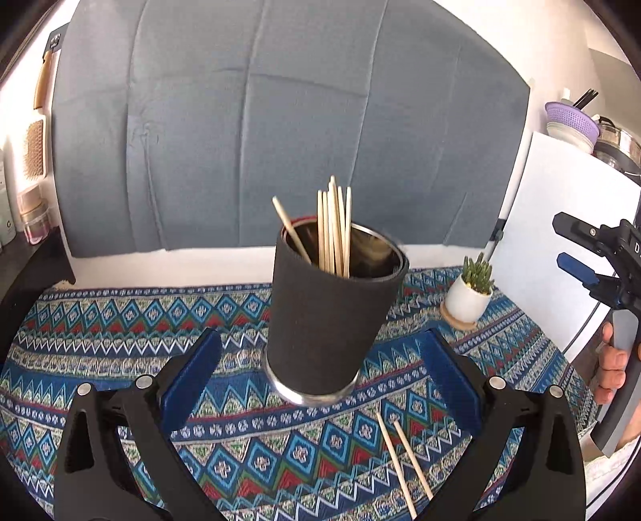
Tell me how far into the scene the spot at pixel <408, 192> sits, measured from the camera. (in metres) approximately 0.497 m
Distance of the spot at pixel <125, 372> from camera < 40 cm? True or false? true
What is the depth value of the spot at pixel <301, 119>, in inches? approximately 13.7 in
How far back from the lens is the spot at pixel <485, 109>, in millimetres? approximately 430 mm
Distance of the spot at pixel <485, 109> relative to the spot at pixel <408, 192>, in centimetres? approximately 33.6 cm
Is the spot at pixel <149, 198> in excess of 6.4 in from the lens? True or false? true
